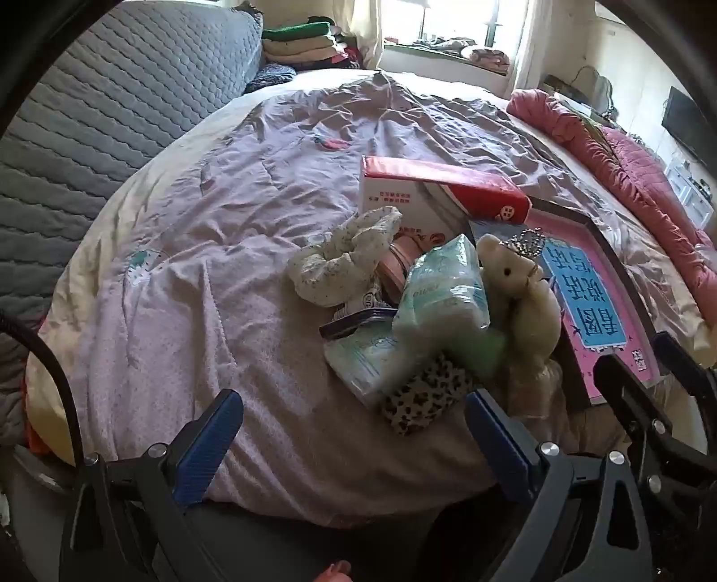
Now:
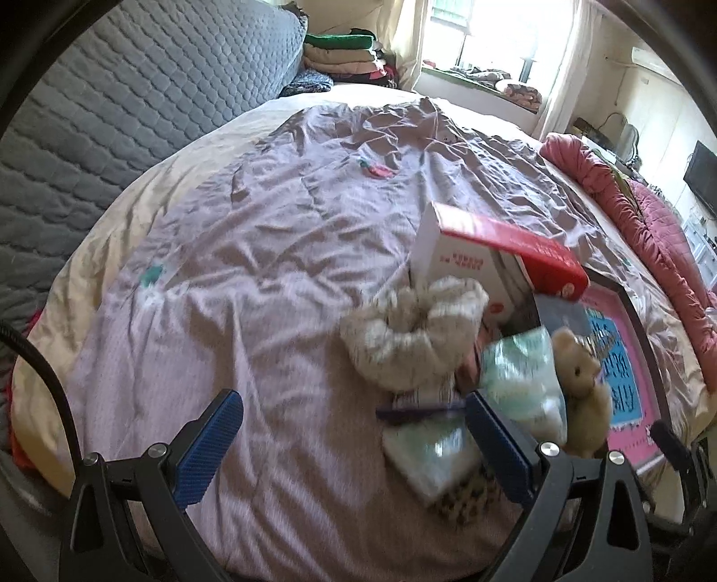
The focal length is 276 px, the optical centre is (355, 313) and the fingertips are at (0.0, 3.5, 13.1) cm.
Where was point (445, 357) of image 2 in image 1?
[362, 265]
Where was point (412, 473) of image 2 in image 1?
[346, 375]
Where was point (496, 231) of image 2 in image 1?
[425, 169]
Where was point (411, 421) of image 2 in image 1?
[348, 331]
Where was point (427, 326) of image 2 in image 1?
[353, 249]
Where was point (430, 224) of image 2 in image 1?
[361, 174]
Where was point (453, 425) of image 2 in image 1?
[385, 330]
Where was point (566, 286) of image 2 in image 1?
[504, 208]
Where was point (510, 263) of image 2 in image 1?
[437, 193]
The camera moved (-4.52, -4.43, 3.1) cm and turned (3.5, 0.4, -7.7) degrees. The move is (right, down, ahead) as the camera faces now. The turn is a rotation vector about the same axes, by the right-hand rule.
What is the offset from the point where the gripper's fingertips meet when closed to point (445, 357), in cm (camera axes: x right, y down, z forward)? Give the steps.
Same point in image 1: (362, 265)
Lens distortion: small
Without the rotation = (362, 265) rotated by (-3.5, -0.4, 7.7) degrees = (365, 283)
Shift in x = 365 − 445 = -80 px
Pixels from centre = 365 − 355 = 10 px
Depth = (focal length × move right − pixels from centre × move ahead) ÷ shift = (276 × (-4.52) − 10 × 3.1) ÷ (-80) = (-1247.52 − 31) ÷ (-80) = -1278.52 ÷ (-80) = 16.0 cm
Right of the camera ≈ 5.4 cm
Down from the camera ≈ 2.7 cm
From the fingertips = (right, down, depth) − fingertips = (5.4, 2.7, 16.0) − (0.0, 3.5, 13.1) = (5.4, -0.8, 2.9) cm
Would closing now pinch that exact spot? no
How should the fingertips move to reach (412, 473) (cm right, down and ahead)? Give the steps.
Same point in image 1: (346, 375)
Lens distortion: too large to triangulate
Depth ≈ 13.7 cm
Right of the camera ≈ 3.3 cm
Down from the camera ≈ 9.3 cm
From the fingertips = (right, down, depth) − fingertips = (3.3, 9.3, 13.7) − (0.0, 3.5, 13.1) = (3.3, 5.8, 0.6) cm
Would closing now pinch that exact spot? no
